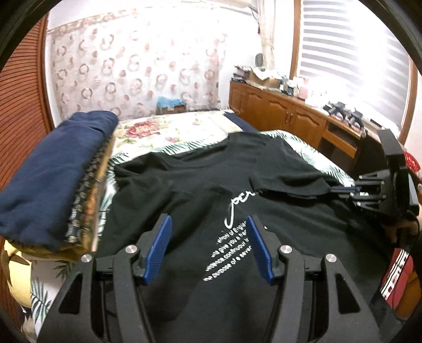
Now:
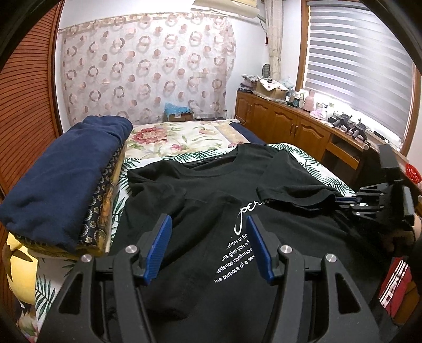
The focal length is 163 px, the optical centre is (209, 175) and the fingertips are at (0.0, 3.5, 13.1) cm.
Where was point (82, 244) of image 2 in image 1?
[67, 244]
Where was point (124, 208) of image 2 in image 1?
[111, 204]
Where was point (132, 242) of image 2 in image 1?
[122, 240]
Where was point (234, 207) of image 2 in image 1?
[225, 198]
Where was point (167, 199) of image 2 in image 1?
[154, 192]
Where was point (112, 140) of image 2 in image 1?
[96, 135]
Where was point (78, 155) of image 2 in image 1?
[62, 153]
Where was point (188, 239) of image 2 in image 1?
[176, 234]
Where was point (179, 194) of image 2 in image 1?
[165, 187]
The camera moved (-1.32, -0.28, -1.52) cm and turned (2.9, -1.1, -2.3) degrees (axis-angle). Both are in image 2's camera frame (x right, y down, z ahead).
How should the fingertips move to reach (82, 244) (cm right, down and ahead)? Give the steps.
Match in image 1: (67, 244)
Lens distortion: too large to triangulate
Estimated depth ≈ 12.5 cm
Right of the camera ≈ -14.0 cm
Down from the camera ≈ 7.6 cm
From the fingertips = (right, down, depth) - fingertips = (-14.0, 7.6, 12.5) - (0.0, 3.5, 13.1) = (-14.0, 4.1, -0.6) cm
Would the fingertips close on that exact spot? no
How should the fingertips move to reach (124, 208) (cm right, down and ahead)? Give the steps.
Match in image 1: (111, 204)
Lens distortion: too large to triangulate
Estimated depth ≈ 21.5 cm
Right of the camera ≈ -12.7 cm
Down from the camera ≈ 4.9 cm
From the fingertips = (right, down, depth) - fingertips = (-12.7, 4.9, 21.5) - (0.0, 3.5, 13.1) = (-12.7, 1.4, 8.4) cm
Would the fingertips close on that exact spot? no
